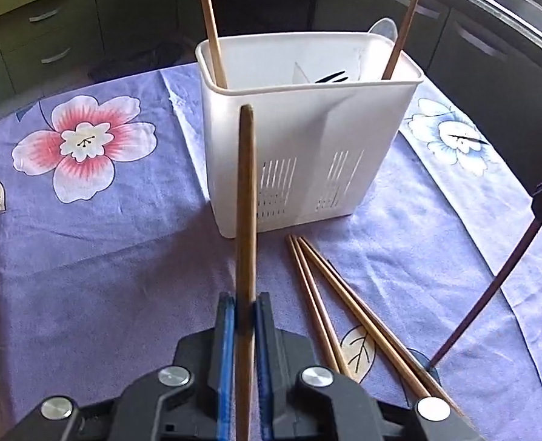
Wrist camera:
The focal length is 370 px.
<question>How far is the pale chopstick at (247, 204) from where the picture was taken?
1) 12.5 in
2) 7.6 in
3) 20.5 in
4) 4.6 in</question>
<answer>4)</answer>
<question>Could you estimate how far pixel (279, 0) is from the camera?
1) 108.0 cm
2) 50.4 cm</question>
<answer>1)</answer>
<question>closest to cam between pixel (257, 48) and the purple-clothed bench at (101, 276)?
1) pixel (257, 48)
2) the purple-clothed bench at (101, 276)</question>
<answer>1)</answer>
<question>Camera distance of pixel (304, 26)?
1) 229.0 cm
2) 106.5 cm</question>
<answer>2)</answer>
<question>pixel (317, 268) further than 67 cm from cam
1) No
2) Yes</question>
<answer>1)</answer>
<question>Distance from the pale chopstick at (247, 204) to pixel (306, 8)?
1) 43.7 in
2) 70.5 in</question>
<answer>1)</answer>
